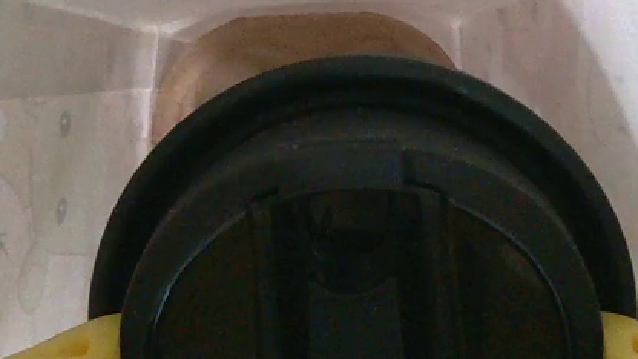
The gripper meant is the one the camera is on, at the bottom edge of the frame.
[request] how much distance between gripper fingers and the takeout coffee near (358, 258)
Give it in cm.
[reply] 2.1
